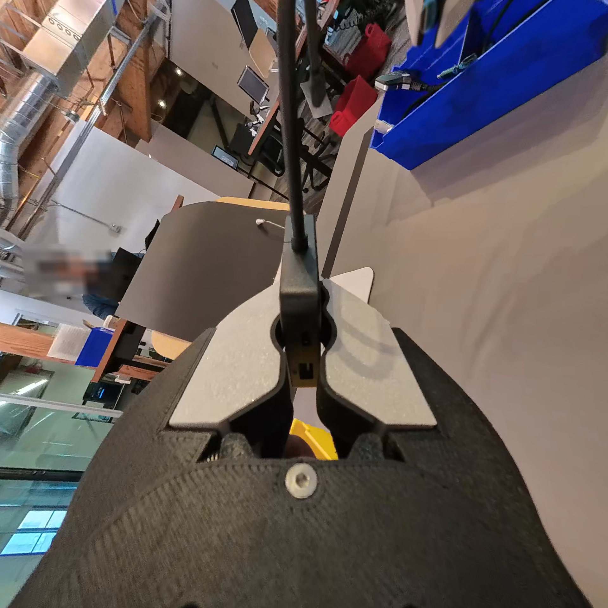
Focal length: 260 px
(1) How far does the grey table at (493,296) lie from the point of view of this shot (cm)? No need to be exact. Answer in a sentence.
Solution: The z-distance from the camera to the grey table at (493,296) is 30 centimetres.
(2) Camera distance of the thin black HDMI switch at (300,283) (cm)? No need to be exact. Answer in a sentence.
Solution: The camera is separated from the thin black HDMI switch at (300,283) by 9 centimetres.
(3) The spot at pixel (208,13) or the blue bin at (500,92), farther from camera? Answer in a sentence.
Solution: In this photo, of the spot at pixel (208,13) and the blue bin at (500,92), the more distant one is the spot at pixel (208,13).
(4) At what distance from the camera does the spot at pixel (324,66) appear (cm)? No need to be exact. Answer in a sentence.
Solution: In camera coordinates, the spot at pixel (324,66) has a depth of 283 centimetres.
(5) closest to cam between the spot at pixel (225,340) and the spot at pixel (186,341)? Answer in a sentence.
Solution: Between the spot at pixel (225,340) and the spot at pixel (186,341), the lens is nearest to the spot at pixel (225,340).
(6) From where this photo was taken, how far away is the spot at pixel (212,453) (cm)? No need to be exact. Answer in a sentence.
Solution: Relative to the camera, the spot at pixel (212,453) sits at a depth of 6 centimetres.
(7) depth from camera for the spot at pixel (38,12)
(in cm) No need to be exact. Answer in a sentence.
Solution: Along the camera's viewing axis, the spot at pixel (38,12) is 285 centimetres out.
